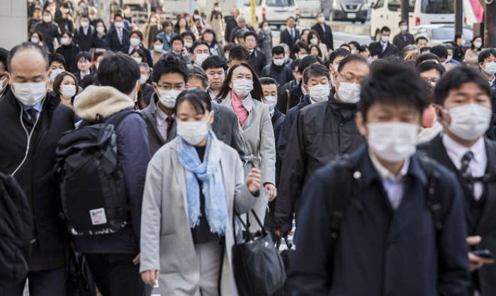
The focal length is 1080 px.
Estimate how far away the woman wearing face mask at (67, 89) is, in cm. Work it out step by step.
Edges: (73, 74), (61, 102)
Physical size ≈ 32.4 cm
Size in pixels = √((73 − 61)² + (102 − 74)²) = 30 px
Distance = focal length × physical size ÷ size in pixels = 1080 × 32.4 ÷ 30 = 1166.4 cm
